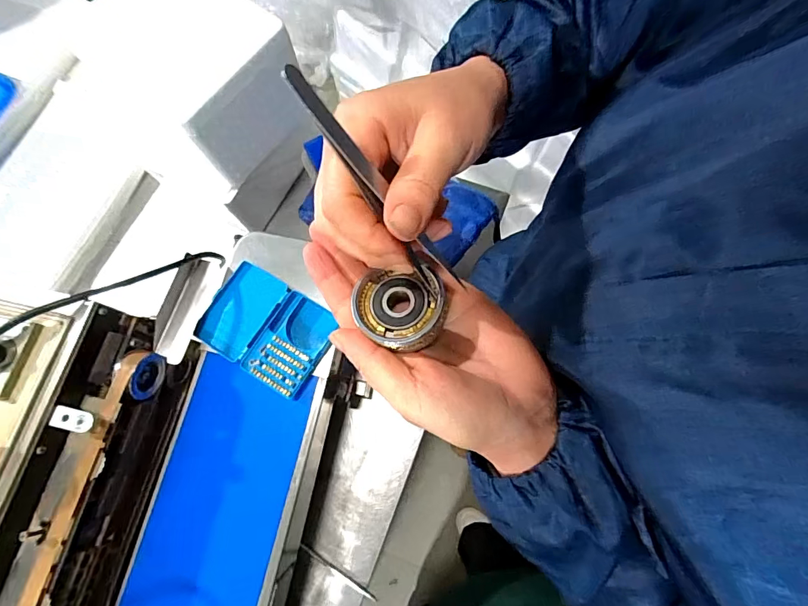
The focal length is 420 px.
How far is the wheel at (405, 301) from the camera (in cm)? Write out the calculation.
Edge pixels: (351, 307), (447, 307)
Physical size ≈ 5.0 cm
Size in the image = 447 − 351 = 96 px
Depth = focal length × physical size ÷ size in the image = 420 × 5.0 ÷ 96 = 21.9 cm
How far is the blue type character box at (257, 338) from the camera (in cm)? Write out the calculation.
Edge pixels: (215, 295), (319, 363)
Physical size ≈ 14.0 cm
Size in the image = √((319 − 215)² + (363 − 295)²) = 124 px
Depth = focal length × physical size ÷ size in the image = 420 × 14.0 ÷ 124 = 47.4 cm
